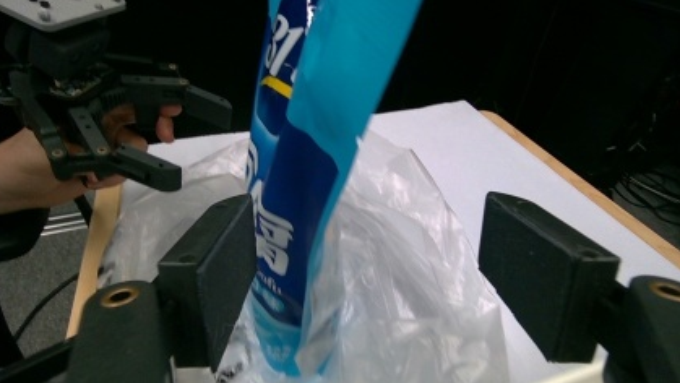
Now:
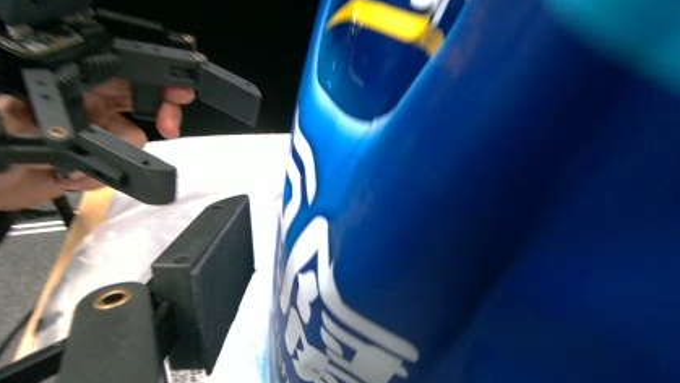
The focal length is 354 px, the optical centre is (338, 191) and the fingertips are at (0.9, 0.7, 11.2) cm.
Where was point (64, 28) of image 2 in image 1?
[88, 74]
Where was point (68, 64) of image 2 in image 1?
[94, 99]
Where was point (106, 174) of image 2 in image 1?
[136, 175]
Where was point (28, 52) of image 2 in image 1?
[70, 97]
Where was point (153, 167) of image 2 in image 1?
[165, 168]
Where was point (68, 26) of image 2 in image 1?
[91, 72]
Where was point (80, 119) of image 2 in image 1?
[108, 137]
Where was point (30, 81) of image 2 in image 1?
[75, 117]
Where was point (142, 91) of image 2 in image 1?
[142, 110]
